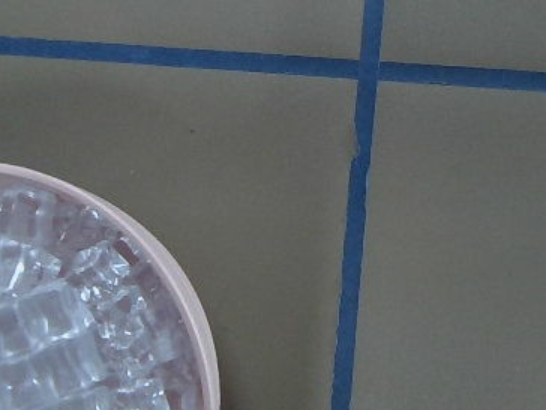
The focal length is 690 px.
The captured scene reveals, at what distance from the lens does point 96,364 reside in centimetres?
32.2

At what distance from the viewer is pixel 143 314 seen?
0.319 m

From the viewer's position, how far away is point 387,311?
13.93 inches

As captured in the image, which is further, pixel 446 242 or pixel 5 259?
pixel 446 242

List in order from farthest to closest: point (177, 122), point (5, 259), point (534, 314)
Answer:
point (177, 122) > point (534, 314) > point (5, 259)

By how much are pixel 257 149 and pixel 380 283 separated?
0.093m

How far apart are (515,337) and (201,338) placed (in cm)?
16.4

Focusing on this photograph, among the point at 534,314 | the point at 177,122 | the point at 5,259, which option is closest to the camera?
the point at 5,259

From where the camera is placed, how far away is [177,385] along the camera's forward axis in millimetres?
323

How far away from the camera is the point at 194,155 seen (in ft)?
1.205

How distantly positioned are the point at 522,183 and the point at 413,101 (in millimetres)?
69

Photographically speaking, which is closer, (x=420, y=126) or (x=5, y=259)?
(x=5, y=259)

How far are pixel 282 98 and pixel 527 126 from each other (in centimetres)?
12.5

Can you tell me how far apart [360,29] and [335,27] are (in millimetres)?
13

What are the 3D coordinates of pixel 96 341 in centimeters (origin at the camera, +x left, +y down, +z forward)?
(7.7, 6.0, 32.1)

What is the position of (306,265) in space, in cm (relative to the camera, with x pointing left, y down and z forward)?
(-1.8, 3.1, 36.0)

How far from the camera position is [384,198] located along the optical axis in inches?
13.81

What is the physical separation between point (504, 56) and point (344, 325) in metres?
0.159

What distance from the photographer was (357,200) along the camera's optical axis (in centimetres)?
35.3

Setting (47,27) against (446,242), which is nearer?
(446,242)

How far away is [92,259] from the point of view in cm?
32.1

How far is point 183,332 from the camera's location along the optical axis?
313mm

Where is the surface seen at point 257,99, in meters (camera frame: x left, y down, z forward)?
(0.008, -0.055, 0.360)
